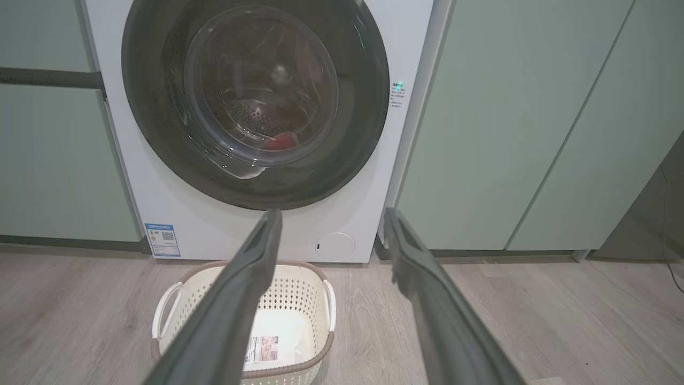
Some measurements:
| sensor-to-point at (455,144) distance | 0.639m |
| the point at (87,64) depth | 0.467m |
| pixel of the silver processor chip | Can't see any silver processor chip |
